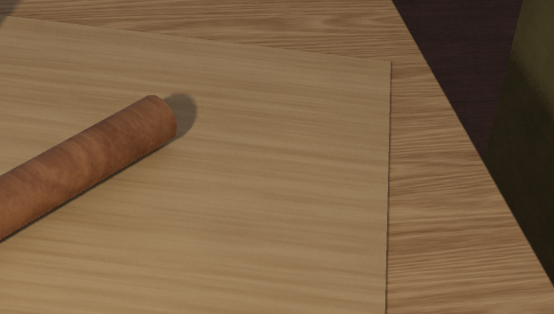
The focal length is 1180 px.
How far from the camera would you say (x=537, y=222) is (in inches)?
41.61

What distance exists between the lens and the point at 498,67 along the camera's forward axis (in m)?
2.159

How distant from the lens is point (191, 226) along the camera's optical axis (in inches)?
21.55

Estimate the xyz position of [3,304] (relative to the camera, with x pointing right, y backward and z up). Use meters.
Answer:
(-0.116, -0.498, -0.062)

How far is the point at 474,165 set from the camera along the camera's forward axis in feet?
1.989

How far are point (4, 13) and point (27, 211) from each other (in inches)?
7.78

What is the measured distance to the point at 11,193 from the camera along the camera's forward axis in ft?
1.701

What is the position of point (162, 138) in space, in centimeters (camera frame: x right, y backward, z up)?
(-5.6, -57.9, 0.9)

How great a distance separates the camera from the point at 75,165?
541mm

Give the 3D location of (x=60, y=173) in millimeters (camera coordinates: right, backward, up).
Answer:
(-98, -535, -8)

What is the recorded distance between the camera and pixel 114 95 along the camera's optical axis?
62.4 cm

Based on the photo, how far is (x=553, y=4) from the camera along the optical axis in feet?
3.273

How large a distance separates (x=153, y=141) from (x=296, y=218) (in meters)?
0.080

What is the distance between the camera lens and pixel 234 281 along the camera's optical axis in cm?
52.1
